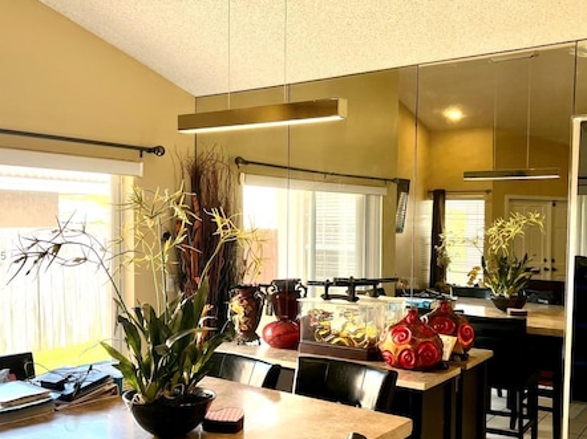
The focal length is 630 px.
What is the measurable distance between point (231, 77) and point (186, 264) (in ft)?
4.26

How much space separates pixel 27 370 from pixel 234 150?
226 centimetres

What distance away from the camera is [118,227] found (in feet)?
13.6

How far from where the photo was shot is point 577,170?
9.67 feet

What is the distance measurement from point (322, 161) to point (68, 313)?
1.85 metres

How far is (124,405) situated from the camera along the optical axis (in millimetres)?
2211

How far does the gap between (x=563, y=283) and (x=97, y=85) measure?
9.31 feet

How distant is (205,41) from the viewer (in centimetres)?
370

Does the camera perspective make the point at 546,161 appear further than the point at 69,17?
No

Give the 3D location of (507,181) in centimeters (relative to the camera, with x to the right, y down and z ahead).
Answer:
(105, -19, 317)

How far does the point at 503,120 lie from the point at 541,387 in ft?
6.02

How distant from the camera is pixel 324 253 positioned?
159 inches

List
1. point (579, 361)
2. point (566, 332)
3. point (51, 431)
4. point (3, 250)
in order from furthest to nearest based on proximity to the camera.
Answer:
point (579, 361)
point (3, 250)
point (566, 332)
point (51, 431)

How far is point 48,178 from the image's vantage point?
3725mm

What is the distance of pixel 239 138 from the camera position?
14.4 feet

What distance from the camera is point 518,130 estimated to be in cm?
317

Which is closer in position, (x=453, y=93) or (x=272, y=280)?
(x=453, y=93)

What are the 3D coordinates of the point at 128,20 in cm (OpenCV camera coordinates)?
(-93, -112, 358)

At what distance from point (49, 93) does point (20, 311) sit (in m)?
1.27

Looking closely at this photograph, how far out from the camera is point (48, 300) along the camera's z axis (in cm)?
372

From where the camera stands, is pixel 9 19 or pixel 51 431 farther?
pixel 9 19

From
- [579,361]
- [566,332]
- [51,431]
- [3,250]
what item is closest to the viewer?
[51,431]

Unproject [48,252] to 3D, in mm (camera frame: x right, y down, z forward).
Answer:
(-645, 87, 1625)
